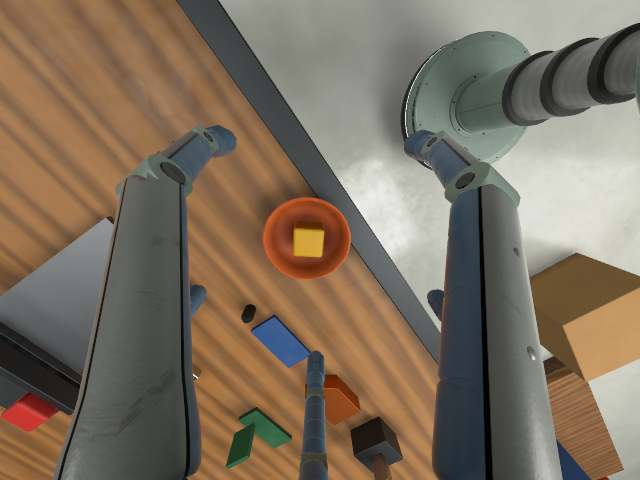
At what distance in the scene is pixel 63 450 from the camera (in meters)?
0.030

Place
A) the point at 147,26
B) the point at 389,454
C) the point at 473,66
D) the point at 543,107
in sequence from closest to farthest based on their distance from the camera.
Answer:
the point at 147,26, the point at 389,454, the point at 543,107, the point at 473,66

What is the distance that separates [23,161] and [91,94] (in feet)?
0.416

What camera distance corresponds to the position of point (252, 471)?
1.711ft

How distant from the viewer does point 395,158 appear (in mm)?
1117

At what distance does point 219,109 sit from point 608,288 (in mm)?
1721

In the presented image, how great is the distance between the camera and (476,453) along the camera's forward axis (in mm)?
31

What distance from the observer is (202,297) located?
0.577 ft

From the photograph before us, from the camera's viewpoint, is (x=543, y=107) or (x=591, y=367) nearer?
(x=543, y=107)

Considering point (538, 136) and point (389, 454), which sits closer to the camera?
point (389, 454)

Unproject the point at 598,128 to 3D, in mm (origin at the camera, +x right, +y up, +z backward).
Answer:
(1301, 521, -1103)

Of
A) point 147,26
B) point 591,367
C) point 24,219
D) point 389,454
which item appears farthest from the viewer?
point 591,367

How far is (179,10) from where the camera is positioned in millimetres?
245

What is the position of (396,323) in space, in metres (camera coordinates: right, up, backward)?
(0.128, -0.140, -0.395)

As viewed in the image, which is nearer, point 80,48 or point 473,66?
point 80,48

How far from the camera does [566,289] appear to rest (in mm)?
1204

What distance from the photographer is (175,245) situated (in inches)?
2.09

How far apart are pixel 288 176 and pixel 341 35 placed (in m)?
0.984

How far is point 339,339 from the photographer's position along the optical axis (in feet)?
1.321

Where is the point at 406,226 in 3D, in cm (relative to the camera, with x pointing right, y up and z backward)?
(45.3, 7.1, -123.7)

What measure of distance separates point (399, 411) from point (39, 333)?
59.3cm

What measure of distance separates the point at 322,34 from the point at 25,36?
3.204 ft

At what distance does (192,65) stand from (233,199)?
0.152m
